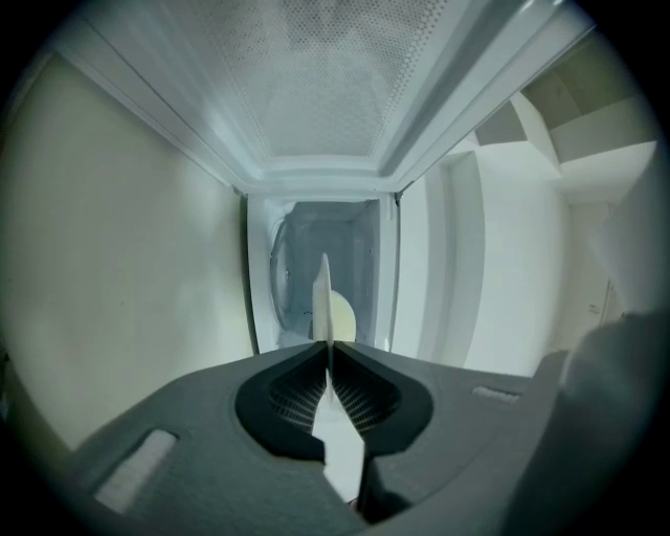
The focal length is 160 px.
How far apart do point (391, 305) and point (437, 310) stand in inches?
21.92

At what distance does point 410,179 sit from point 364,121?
4.02 inches

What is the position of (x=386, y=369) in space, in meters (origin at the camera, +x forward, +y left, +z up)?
(0.067, -0.026, -0.051)

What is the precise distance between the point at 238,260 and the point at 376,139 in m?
0.248

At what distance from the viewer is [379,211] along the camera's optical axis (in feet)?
0.768

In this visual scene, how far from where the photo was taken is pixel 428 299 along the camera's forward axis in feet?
2.041

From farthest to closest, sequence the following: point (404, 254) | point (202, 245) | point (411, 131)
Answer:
point (404, 254), point (202, 245), point (411, 131)

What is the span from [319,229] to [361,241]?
0.140 m

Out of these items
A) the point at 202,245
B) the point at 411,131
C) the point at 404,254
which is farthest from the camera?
the point at 404,254

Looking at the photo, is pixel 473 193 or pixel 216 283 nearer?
pixel 216 283

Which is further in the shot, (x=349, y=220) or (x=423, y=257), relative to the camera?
(x=423, y=257)

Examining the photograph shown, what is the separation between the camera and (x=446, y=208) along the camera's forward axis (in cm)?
58.8

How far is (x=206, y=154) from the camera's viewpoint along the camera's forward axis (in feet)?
0.367

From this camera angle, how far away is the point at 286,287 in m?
0.345

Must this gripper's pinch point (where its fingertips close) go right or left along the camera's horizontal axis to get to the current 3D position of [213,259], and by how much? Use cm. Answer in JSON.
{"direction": "left", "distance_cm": 15.9}

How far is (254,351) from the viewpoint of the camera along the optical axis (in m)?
0.265

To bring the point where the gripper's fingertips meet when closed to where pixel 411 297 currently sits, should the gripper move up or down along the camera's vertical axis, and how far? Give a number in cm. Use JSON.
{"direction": "down", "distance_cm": 8.4}

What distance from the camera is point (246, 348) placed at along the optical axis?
24.2 cm

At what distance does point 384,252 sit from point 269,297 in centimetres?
19.9

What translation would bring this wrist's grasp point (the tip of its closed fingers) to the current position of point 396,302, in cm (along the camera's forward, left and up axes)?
(13.8, -9.7, -0.8)

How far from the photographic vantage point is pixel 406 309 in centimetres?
61.9

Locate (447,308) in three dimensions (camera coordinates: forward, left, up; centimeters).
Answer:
(63.3, -53.9, -20.3)

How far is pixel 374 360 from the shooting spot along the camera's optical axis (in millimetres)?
76

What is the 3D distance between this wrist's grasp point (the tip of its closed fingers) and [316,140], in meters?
0.174

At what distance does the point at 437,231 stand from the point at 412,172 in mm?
563

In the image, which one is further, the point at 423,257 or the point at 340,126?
the point at 423,257

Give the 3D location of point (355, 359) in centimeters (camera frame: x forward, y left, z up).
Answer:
(7.9, -1.3, -5.2)
